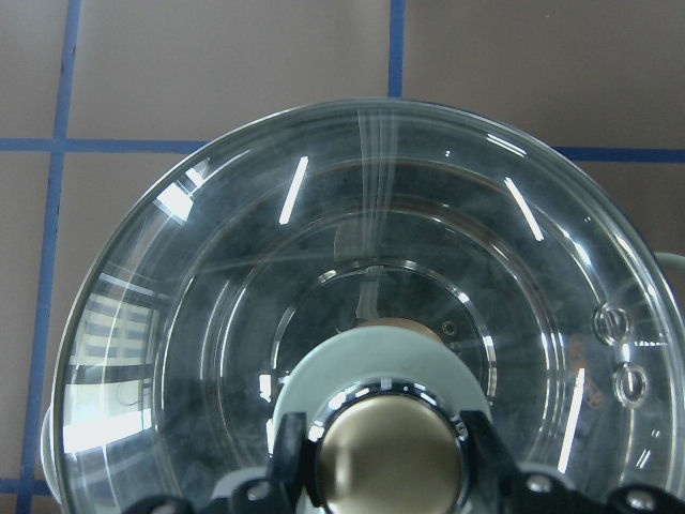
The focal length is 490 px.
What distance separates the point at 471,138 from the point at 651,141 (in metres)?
0.21

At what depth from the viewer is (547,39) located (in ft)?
1.18

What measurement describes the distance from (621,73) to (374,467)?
1.130 feet

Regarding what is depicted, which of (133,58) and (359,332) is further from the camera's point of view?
(133,58)

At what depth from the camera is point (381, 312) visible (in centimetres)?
26.6

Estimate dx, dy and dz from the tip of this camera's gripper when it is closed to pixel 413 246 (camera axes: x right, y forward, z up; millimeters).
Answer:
(22, 91, 64)

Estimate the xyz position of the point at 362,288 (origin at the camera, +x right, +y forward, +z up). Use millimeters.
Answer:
(7, 262, -18)

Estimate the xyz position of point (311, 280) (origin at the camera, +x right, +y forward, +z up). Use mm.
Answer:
(-19, 258, -14)

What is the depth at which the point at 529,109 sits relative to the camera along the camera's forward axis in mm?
353

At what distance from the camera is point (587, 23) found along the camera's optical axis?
1.184ft

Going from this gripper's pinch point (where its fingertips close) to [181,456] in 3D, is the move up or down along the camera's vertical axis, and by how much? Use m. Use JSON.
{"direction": "down", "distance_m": 0.033}

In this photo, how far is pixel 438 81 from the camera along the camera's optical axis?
358 millimetres

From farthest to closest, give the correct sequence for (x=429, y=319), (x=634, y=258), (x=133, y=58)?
(x=133, y=58)
(x=429, y=319)
(x=634, y=258)

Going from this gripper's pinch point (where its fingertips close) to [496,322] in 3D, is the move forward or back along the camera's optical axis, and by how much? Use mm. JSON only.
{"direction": "forward", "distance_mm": 93}

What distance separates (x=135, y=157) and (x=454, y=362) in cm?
28.9

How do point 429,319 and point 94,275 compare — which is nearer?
point 94,275

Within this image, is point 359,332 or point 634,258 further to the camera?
point 634,258

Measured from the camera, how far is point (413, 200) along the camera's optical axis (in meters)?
0.24

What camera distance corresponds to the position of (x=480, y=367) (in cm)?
26.0

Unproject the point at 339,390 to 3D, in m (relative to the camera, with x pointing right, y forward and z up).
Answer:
(-0.003, 0.155, -0.043)

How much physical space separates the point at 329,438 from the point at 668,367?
0.14 m

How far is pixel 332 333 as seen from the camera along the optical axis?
0.868 ft

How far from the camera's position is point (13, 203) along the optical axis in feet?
1.16

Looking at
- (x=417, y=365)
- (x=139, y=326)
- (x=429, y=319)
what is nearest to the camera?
(x=417, y=365)

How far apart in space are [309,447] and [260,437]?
0.375 feet

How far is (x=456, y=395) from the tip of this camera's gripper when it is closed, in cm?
2.8

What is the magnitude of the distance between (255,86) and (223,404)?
0.23 metres
